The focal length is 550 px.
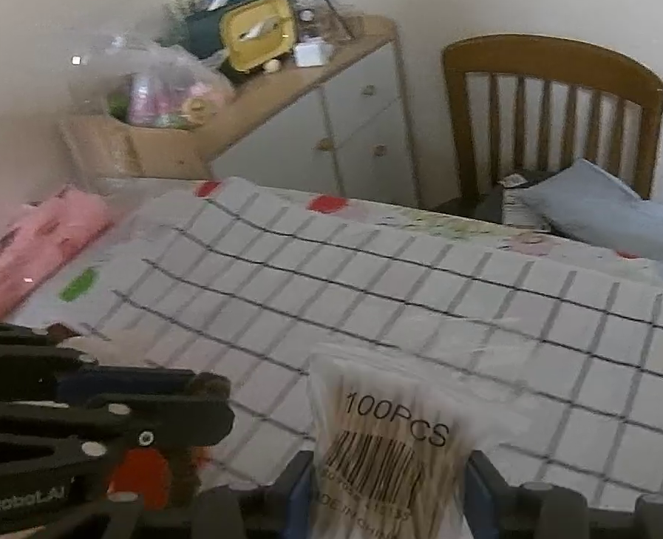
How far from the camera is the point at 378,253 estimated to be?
49.9 cm

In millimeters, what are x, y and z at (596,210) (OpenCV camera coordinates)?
(421, -104, 812)

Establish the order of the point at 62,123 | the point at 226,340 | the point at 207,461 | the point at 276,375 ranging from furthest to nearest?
the point at 62,123
the point at 226,340
the point at 276,375
the point at 207,461

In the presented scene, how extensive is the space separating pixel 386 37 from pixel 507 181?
0.396m

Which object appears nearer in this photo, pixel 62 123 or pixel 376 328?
pixel 376 328

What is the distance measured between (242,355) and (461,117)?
82.0cm

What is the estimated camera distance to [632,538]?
2.87 inches

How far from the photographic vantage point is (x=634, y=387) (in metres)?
0.322

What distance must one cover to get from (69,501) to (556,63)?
3.220ft

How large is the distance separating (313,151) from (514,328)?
2.033ft

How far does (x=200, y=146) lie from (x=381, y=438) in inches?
26.42

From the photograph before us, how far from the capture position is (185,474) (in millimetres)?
193

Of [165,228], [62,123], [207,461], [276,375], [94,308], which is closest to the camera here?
[207,461]

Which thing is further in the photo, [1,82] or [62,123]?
[62,123]

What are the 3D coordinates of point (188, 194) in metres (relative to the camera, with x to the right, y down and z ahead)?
(-0.184, -0.098, 0.690)

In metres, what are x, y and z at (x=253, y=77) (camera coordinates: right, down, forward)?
(-0.151, -0.362, 0.988)

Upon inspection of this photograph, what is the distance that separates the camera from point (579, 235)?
0.804 metres

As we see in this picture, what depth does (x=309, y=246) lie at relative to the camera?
0.530 meters

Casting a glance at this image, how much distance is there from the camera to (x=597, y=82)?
32.56 inches

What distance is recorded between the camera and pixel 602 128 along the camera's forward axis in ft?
2.967

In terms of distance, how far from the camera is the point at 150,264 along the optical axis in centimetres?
55.4

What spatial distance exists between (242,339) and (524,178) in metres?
0.717

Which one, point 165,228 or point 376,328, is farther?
point 165,228
